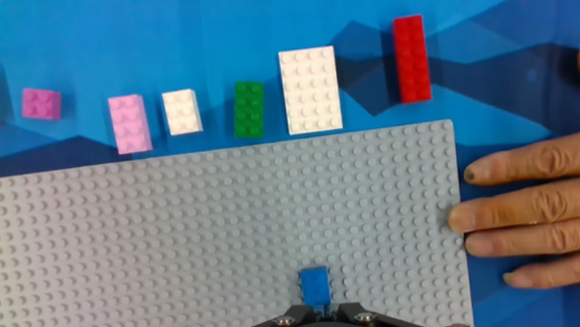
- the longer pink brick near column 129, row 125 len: 1.3 inches
